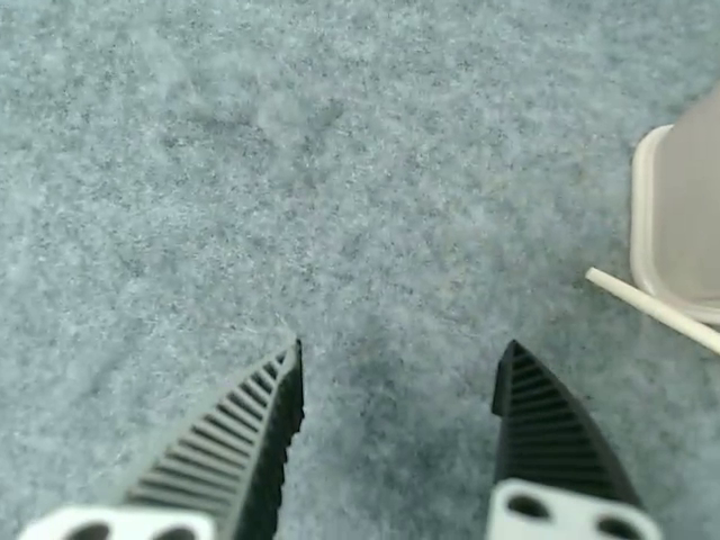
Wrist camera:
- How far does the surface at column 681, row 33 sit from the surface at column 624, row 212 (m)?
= 0.074
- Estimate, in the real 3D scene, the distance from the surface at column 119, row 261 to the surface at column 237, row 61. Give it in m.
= 0.073
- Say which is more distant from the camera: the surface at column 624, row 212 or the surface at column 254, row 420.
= surface at column 624, row 212
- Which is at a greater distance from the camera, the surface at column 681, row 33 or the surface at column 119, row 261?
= surface at column 681, row 33
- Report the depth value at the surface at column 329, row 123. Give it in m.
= 0.161
